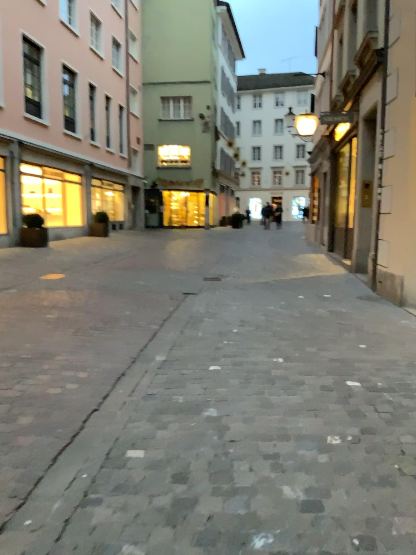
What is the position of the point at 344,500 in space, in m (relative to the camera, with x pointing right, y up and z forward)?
(0.58, -0.97, 1.96)

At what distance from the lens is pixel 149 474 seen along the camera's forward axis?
86.1 inches

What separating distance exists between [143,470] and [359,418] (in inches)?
51.9

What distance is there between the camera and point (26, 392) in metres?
3.09

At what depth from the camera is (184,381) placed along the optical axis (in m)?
3.35

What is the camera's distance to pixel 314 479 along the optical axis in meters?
2.12

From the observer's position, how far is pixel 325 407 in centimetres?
289

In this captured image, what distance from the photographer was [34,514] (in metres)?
1.91

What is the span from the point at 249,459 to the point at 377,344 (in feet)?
7.40

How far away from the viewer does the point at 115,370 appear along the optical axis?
3551 mm

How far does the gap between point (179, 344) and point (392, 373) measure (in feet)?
5.95

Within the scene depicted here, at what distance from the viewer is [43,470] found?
7.30 feet

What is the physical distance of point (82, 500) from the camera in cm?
200

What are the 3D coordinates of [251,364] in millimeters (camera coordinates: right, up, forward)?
(356, -746, 3705)

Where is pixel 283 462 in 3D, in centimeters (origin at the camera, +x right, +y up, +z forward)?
(38, -94, 228)

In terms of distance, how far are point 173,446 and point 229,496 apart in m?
0.52
